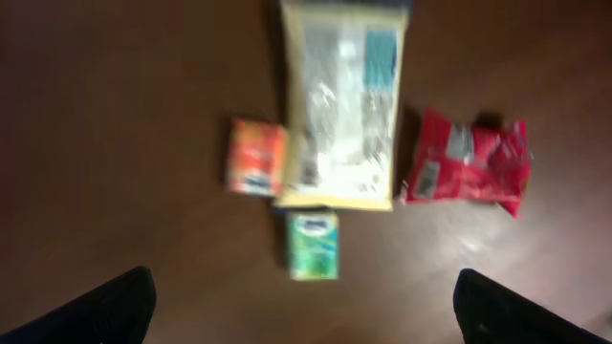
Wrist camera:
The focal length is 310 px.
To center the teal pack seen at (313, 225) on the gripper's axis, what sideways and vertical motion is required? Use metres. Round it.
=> right: 0.01 metres and down: 0.13 metres
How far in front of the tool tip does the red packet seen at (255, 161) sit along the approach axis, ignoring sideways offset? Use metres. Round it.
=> 0.23 metres
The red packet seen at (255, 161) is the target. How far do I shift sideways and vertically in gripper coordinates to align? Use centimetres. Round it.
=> left: 5 centimetres and down: 6 centimetres
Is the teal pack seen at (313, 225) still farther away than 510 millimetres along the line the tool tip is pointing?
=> no
